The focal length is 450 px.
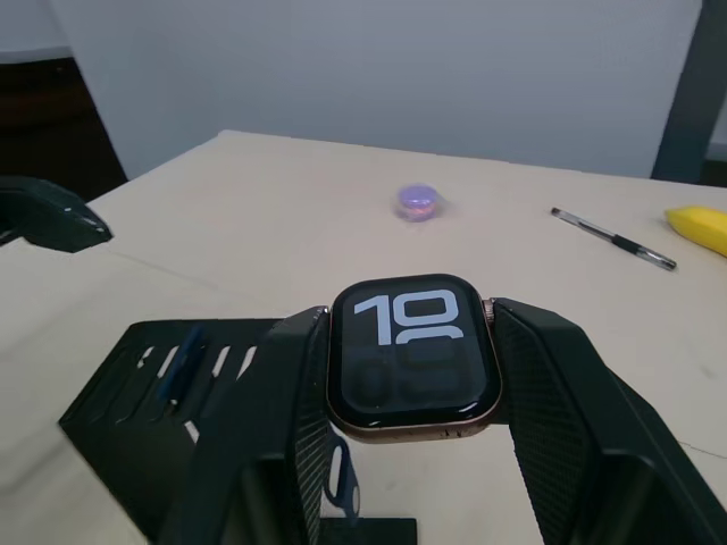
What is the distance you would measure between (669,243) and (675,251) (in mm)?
14

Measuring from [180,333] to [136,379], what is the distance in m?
0.02

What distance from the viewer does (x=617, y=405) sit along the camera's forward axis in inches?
2.43

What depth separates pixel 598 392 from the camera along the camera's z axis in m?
0.06

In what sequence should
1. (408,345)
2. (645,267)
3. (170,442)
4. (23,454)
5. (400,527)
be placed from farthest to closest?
1. (645,267)
2. (23,454)
3. (400,527)
4. (170,442)
5. (408,345)

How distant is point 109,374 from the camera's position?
0.526 feet

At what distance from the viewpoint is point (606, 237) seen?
471 mm

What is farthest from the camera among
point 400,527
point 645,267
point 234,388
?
point 645,267

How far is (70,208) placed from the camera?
0.16m

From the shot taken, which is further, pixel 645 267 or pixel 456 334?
pixel 645 267

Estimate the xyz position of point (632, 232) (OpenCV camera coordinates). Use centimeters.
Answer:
(29.0, -4.4, 47.8)

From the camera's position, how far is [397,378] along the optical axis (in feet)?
0.29

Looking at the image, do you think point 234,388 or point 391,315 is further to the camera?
point 391,315

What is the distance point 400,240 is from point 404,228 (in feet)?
0.07

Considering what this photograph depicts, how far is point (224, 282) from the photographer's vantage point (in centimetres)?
46.5

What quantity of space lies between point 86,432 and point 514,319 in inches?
5.65

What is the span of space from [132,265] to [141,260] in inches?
0.45

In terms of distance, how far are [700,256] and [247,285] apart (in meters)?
0.45

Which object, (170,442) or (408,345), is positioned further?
(170,442)

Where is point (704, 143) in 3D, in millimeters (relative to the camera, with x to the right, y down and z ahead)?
(509, -194, 656)

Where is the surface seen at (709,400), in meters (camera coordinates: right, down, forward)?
(0.240, 0.089, 0.307)

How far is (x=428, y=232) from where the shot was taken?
50.7cm

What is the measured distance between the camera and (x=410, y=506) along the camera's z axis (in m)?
0.26
